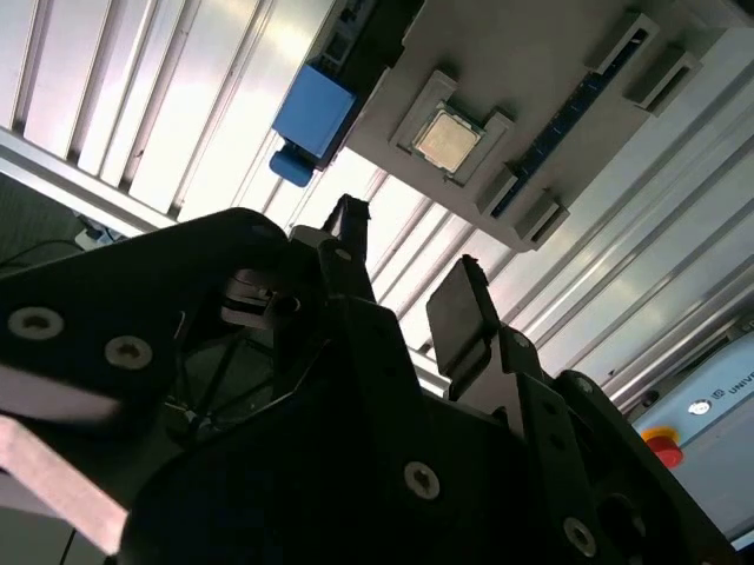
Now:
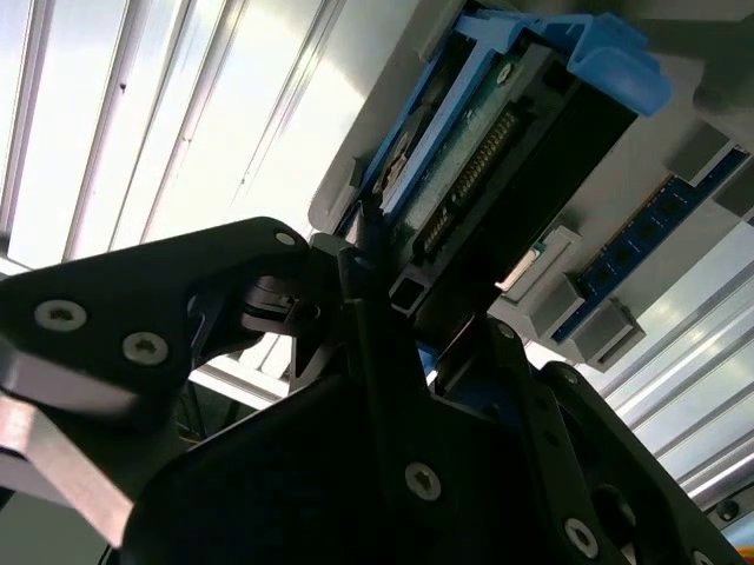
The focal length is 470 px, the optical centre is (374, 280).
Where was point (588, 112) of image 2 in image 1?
out of view
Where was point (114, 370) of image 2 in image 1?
on the gripper
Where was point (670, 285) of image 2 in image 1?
[593, 176]
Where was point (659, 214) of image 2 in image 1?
[577, 103]
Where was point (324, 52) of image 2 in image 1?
out of view
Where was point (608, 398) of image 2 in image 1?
[547, 290]
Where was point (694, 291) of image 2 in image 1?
[615, 184]
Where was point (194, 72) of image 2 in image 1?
out of view
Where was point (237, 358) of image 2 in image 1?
hidden
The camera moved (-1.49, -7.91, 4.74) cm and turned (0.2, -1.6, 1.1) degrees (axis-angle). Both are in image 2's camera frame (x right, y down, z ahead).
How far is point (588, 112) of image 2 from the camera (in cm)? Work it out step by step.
Same point in image 1: out of view, so can't triangulate
Depth: about 8.6 cm
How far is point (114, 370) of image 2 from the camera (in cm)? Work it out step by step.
Same point in image 1: it moves with the camera, so can't triangulate
Depth: about 6.2 cm
